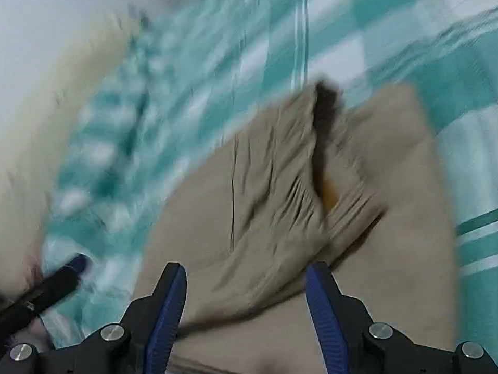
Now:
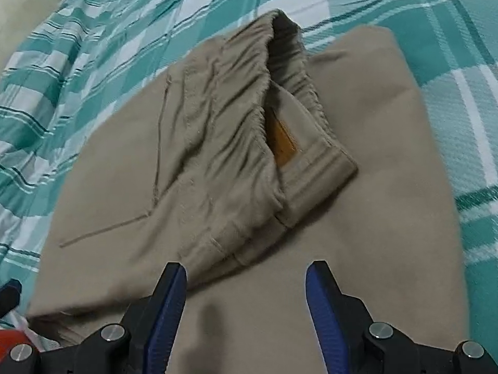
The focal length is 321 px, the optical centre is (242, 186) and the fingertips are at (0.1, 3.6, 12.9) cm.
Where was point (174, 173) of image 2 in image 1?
[246, 220]
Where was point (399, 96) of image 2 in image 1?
[418, 145]
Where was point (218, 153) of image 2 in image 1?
[280, 204]
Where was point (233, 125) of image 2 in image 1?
[290, 181]
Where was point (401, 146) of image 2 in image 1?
[416, 187]
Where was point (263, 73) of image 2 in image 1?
[311, 136]
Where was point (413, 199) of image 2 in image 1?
[420, 230]
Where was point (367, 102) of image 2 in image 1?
[393, 152]
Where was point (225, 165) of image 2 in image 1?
[285, 213]
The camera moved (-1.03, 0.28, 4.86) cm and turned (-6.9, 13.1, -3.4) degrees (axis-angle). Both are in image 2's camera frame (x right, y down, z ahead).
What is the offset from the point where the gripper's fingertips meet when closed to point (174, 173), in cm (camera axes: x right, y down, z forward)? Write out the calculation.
Match in image 1: (246, 220)
Lens distortion: small
With the camera's turn undone = (246, 220) rotated by (6.9, -13.1, 3.4) degrees = (171, 179)
Disparity in y = 179 - 173 = 6 px, too small to triangulate
Estimated depth ≈ 16.8 cm
Right of the camera = (x - centre x) × depth / focal length = (174 - 242) × 16.8 / 321 = -3.6 cm
Down from the camera = (y - centre y) × depth / focal length = (173 - 186) × 16.8 / 321 = -0.7 cm
Offset = (right, down, depth) - fingertips = (-3.6, -0.7, 16.8) - (0.1, 3.6, 12.9) = (-3.7, -4.3, 3.9) cm
If I closed now, would that point be between the fingertips? no
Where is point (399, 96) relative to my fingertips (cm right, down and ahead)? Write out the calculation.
Match in image 1: (418, 145)
Lens distortion: noticeable, but triangulation still works here
With the camera's turn undone = (418, 145) rotated by (6.9, -13.1, 3.4) degrees = (337, 118)
Disparity in x = 337 - 399 = -62 px
Pixels from centre = 337 - 242 = 95 px
Depth = (focal length × move right - pixels from centre × move ahead) / disparity = (321 × (-1.03) - 95 × 4.86) / (-62) = (-330.63 - 461.7) / (-62) = -792.33 / (-62) = 12.8 cm
Right of the camera ≈ 7.1 cm
Down from the camera ≈ -4.0 cm
Offset = (right, down, depth) - fingertips = (7.1, -4.0, 12.8) - (0.1, 3.6, 12.9) = (7.0, -7.6, -0.1) cm
If I closed now, would that point be between the fingertips? no
